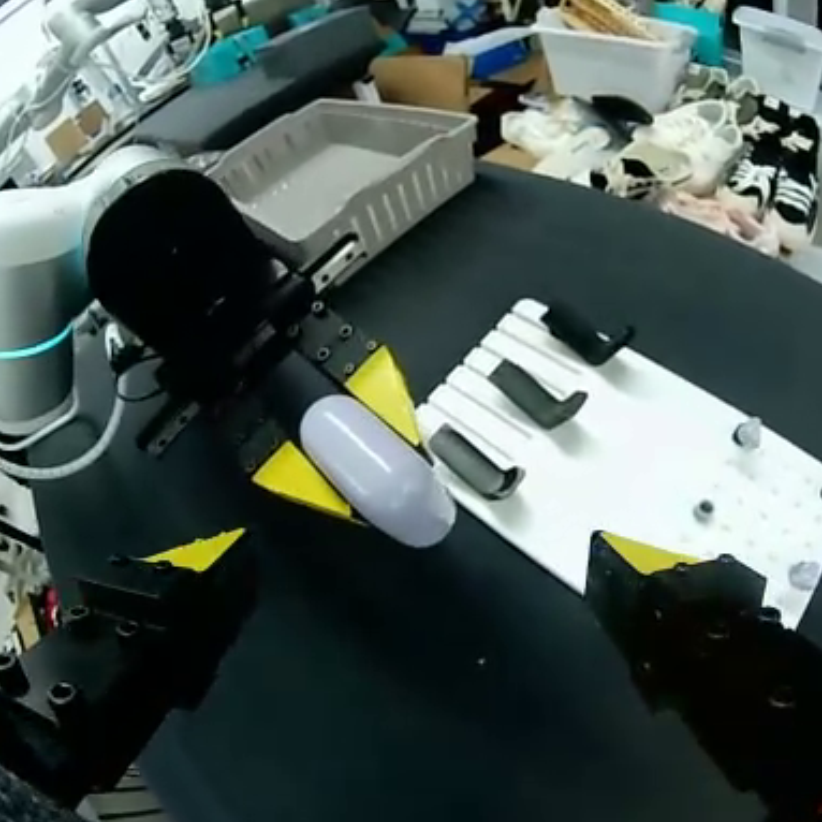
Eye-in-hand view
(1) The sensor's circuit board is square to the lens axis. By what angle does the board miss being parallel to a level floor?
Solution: 34 degrees
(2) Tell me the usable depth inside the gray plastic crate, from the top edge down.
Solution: 0.08m
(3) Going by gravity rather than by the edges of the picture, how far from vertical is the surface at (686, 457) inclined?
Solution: 90 degrees
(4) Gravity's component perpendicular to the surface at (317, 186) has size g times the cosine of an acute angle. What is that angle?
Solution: 1 degree
